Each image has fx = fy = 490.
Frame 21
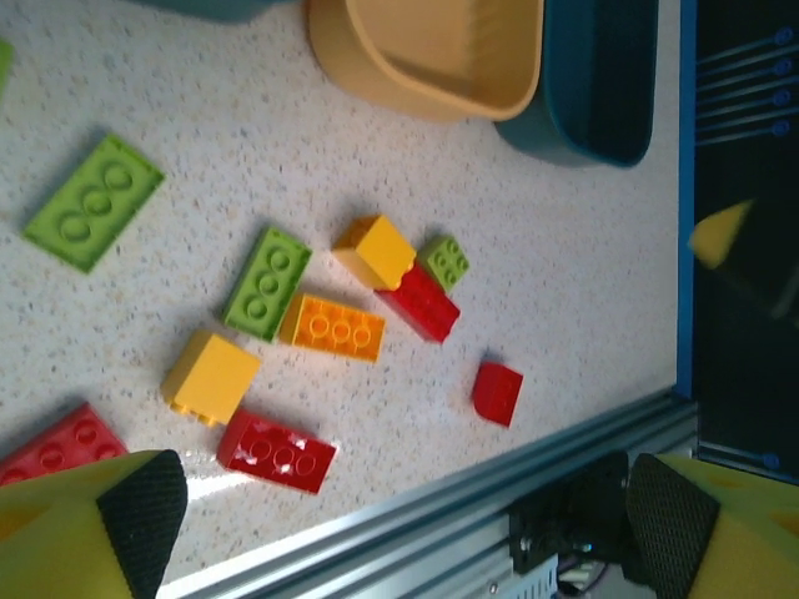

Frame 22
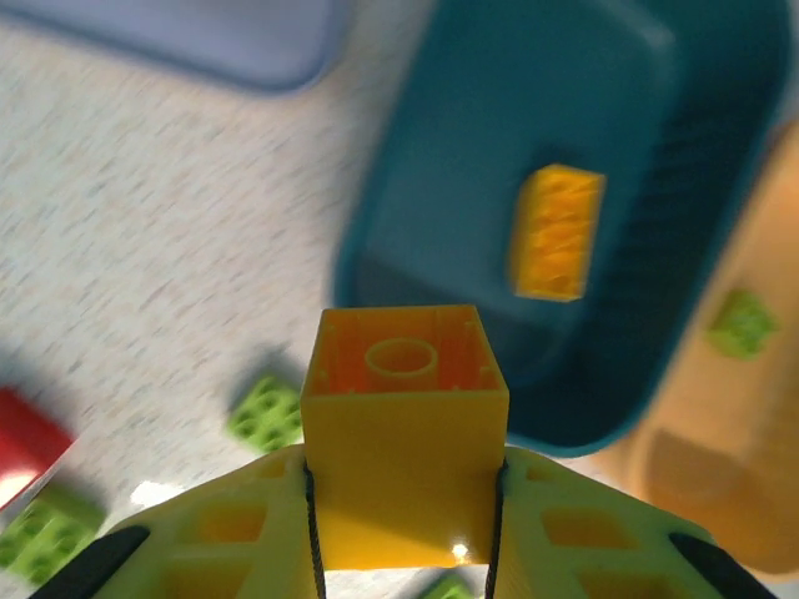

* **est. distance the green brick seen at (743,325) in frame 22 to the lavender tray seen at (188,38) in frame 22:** 333mm.
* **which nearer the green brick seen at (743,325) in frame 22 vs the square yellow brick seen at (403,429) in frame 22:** The square yellow brick.
